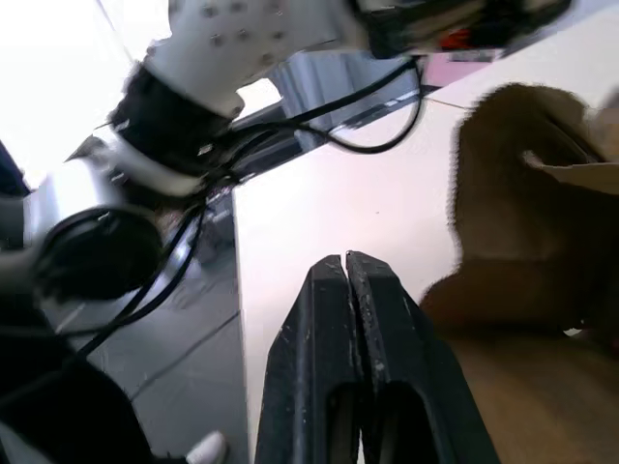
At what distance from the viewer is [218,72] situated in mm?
185

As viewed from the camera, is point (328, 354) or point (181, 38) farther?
point (181, 38)

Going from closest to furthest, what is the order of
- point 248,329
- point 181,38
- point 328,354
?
point 328,354 → point 181,38 → point 248,329

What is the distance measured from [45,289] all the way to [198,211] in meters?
0.098

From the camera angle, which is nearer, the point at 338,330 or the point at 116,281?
the point at 338,330

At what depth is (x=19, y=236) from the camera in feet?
0.678

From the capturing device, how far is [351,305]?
71 mm

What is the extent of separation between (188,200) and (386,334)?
7.73 inches

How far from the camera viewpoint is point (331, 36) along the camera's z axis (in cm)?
18.2

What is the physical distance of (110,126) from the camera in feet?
0.675

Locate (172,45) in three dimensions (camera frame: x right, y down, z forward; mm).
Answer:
(-63, -89, 180)

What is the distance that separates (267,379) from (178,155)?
17.4cm

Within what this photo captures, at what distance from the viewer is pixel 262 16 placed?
0.569ft

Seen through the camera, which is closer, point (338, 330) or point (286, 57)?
point (338, 330)

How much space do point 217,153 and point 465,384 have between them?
0.191m

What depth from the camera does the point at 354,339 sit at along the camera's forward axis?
2.51 inches

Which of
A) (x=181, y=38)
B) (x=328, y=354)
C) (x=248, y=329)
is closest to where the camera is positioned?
(x=328, y=354)

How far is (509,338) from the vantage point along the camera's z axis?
204 millimetres

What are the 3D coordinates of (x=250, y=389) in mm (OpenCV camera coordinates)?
(-40, 116, 276)

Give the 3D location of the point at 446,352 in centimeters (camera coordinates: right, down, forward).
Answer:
(2.4, 2.1, 6.4)

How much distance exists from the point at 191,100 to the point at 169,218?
0.075 m

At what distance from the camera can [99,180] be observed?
199mm

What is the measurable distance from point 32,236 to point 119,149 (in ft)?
0.212
